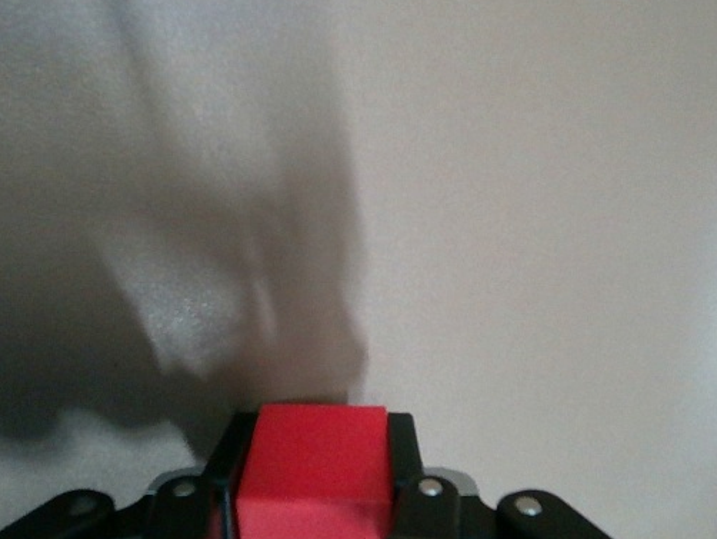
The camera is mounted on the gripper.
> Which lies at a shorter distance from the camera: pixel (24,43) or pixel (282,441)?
Pixel (24,43).
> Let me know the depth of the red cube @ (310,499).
Close to 12 cm.
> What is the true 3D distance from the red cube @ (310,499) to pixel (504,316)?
Approximately 9 cm.
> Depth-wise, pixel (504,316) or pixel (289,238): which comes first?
Closer: pixel (289,238)
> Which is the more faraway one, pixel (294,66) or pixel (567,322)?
It's pixel (567,322).
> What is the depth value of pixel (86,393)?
13 cm or so.
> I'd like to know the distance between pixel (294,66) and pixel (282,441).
Straight line: 9 cm.
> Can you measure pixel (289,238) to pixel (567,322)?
The distance is about 11 cm.
